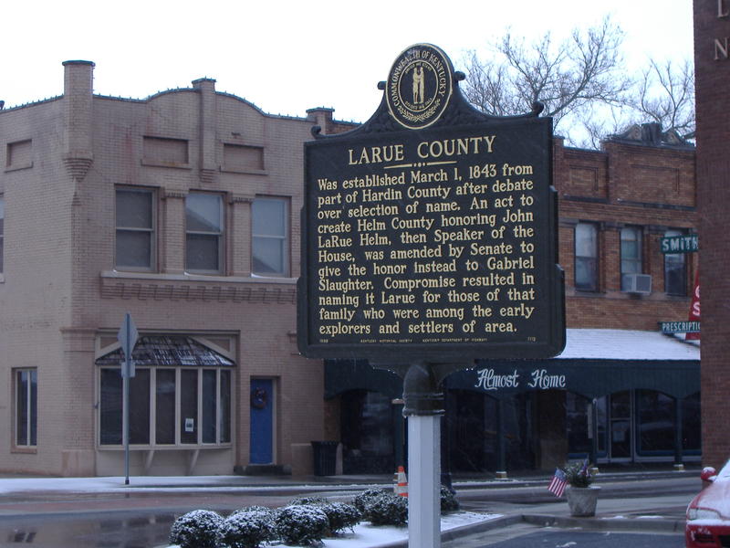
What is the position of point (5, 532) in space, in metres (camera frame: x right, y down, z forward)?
(-4.88, 3.51, 16.58)

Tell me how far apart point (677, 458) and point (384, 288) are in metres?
27.0

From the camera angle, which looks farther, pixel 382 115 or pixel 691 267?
pixel 691 267

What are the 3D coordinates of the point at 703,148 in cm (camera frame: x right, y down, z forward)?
(582, -215, 2100)

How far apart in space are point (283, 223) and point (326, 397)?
4628 millimetres

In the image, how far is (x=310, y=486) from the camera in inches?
1057

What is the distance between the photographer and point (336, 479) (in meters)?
29.3

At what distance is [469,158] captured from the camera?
8.27 metres

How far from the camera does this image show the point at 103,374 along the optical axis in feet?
95.6

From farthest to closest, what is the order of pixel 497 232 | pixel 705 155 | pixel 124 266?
1. pixel 124 266
2. pixel 705 155
3. pixel 497 232

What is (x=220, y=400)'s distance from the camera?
99.9ft

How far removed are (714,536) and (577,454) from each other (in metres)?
22.5

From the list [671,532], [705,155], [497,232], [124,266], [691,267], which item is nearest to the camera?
[497,232]

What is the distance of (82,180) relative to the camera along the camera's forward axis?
28.8m

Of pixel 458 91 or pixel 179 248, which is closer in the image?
pixel 458 91

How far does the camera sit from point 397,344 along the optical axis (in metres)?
8.42

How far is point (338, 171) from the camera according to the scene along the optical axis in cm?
877

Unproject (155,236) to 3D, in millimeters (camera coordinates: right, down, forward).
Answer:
(-5118, -925, 29891)

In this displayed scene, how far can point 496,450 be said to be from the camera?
31.8 metres

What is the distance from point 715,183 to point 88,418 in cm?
1553

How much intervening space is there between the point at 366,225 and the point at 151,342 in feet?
71.9

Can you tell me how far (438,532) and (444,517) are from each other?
1021 cm

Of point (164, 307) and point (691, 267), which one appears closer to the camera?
point (164, 307)
